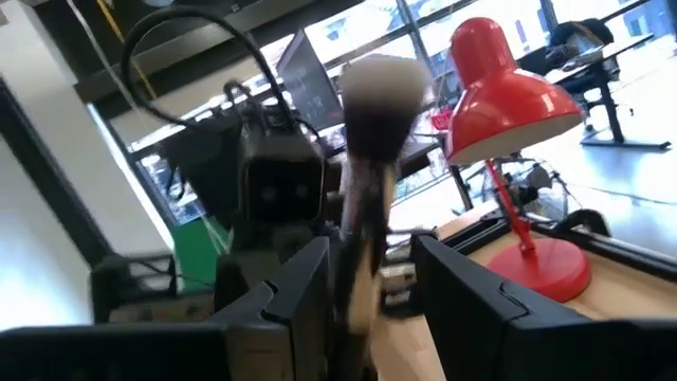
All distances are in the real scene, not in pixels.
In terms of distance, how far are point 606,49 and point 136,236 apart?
4.015 meters

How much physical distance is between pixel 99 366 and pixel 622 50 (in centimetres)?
328.3

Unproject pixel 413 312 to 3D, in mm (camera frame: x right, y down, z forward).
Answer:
(43, 78, 218)

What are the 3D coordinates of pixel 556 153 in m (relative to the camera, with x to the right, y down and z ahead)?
(1.973, -0.335, 3.175)

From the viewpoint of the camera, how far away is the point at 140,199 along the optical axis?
10.085 ft

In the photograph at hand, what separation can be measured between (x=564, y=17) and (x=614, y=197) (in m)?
2.331

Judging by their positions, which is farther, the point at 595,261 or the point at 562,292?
the point at 595,261

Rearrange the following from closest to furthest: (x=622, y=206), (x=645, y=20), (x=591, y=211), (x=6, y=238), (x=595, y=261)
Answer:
1. (x=595, y=261)
2. (x=591, y=211)
3. (x=622, y=206)
4. (x=6, y=238)
5. (x=645, y=20)

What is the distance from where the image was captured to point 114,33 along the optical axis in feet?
8.652

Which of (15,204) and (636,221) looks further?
(15,204)

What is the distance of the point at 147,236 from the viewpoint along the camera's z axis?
9.841ft

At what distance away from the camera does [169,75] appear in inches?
113.24

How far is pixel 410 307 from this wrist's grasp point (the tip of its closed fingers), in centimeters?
12.7

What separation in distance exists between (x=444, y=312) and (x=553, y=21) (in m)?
4.383

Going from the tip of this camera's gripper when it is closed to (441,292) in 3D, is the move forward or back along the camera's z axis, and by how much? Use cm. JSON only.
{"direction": "back", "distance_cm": 2.4}

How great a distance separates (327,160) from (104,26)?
327.9 centimetres

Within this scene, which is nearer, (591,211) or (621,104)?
(591,211)

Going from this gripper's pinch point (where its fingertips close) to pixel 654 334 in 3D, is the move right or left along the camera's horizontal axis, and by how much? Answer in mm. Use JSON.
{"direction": "right", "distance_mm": 22}

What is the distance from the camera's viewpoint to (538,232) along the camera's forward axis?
2.057 feet

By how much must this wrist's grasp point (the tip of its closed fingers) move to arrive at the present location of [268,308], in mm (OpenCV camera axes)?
(-24, 3, -48)

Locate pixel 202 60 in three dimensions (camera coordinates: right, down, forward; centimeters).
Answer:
(-122.7, -111.2, 294.1)

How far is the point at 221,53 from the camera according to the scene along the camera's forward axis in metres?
2.985

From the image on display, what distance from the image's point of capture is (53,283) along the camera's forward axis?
2501 millimetres

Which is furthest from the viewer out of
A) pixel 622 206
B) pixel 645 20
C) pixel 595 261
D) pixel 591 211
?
pixel 645 20

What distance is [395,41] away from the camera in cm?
341.9

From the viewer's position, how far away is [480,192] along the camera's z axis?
2794 mm

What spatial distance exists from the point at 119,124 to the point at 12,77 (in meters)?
0.723
